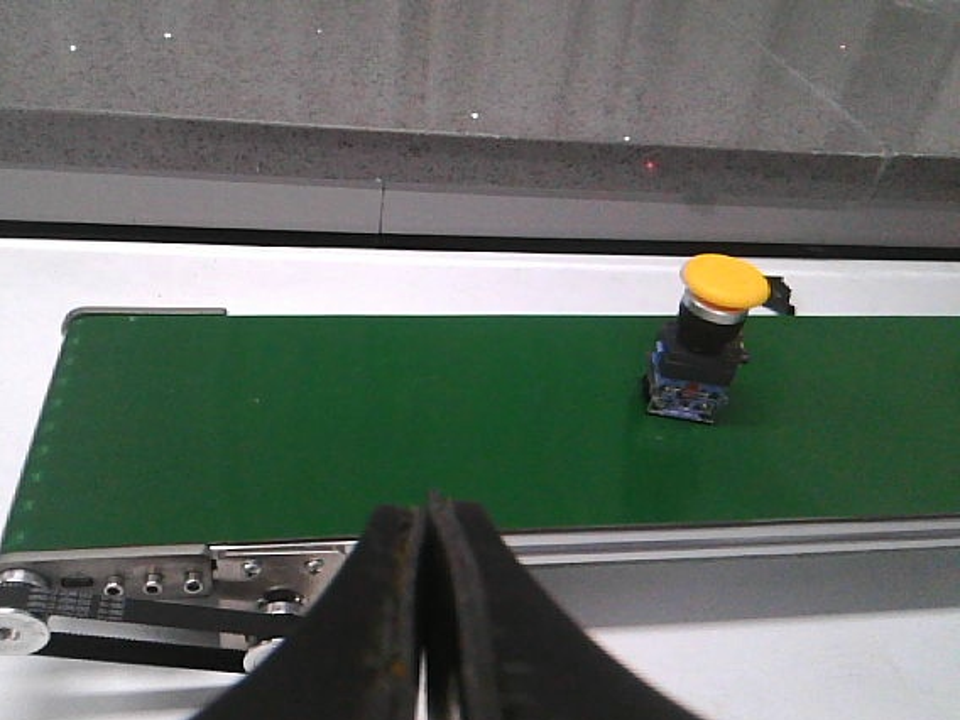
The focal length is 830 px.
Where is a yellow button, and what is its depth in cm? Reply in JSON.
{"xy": [725, 283], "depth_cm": 36.3}
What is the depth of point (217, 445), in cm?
35.9
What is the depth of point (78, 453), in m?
0.348
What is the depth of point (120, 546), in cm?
31.3
